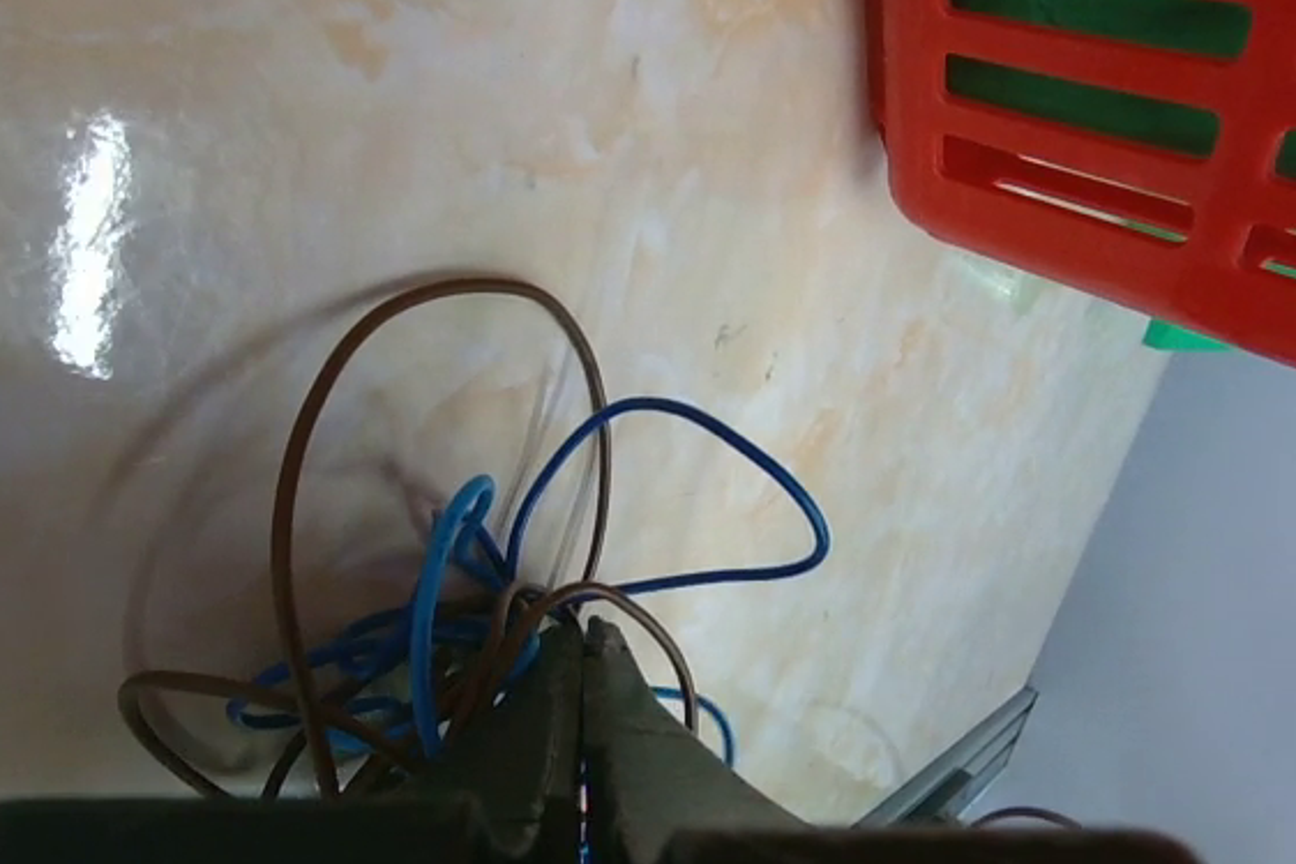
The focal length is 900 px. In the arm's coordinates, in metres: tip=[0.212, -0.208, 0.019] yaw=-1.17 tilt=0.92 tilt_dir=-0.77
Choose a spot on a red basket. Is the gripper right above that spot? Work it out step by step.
Red basket: pixel (1181, 238)
Where the gripper would land: (537, 621)
Offset right in the image ≈ 0.077 m
Offset up in the image ≈ 0.060 m
Image right, in the arm's axes = (cos(yaw), sin(yaw)) = (cos(-1.17), sin(-1.17)) = (0.390, -0.921)
Image up, in the arm's axes = (-sin(yaw), cos(yaw)) = (0.921, 0.390)
Move = offset right * image right + offset up * image up = 0.077 * (0.390, -0.921) + 0.060 * (0.921, 0.390) = (0.085, -0.048) m
New position = tip + move = (0.212, -0.208) + (0.085, -0.048) = (0.297, -0.256) m
Length of the move = sqrt(0.085^2 + (-0.048)^2) = 0.098 m
Lined up (within 0.02 m)? 0.098 >= 0.02, so no
